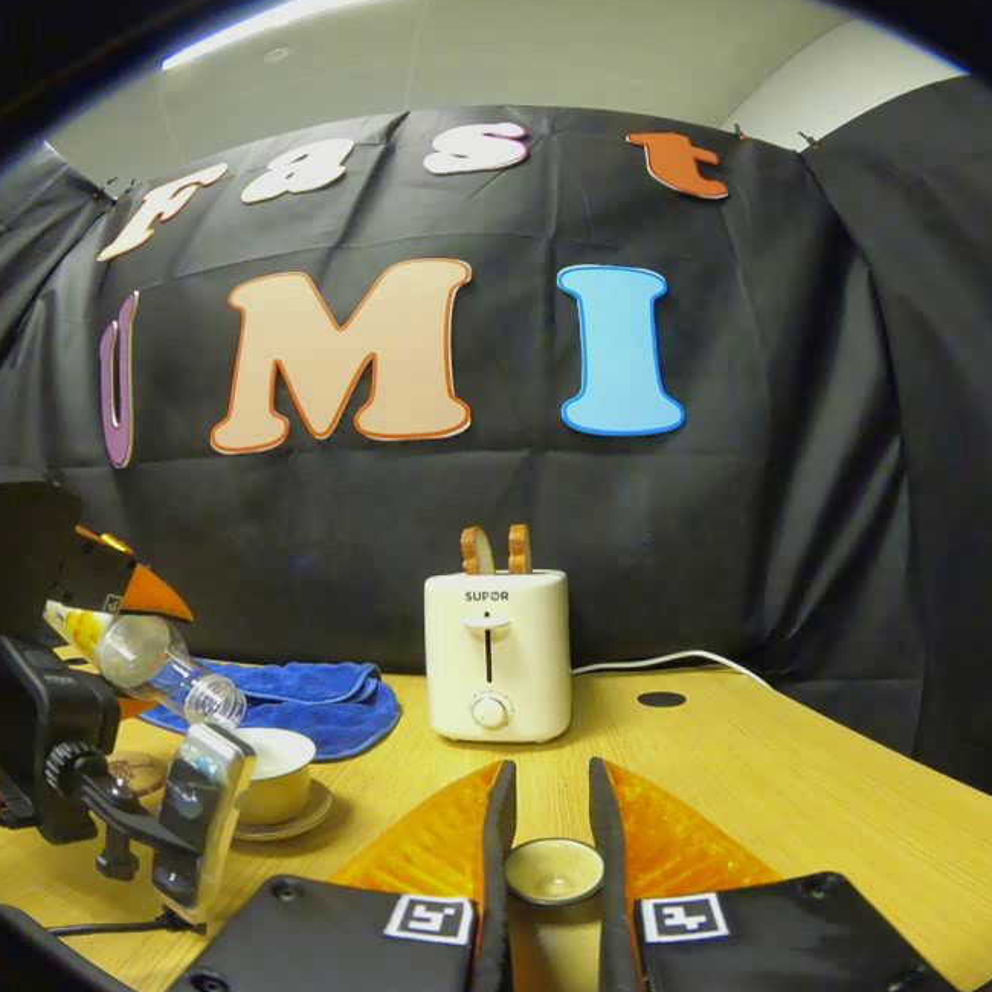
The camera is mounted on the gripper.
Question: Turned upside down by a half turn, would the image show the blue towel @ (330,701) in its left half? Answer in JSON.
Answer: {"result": "no"}

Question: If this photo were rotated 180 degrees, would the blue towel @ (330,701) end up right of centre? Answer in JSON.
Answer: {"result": "yes"}

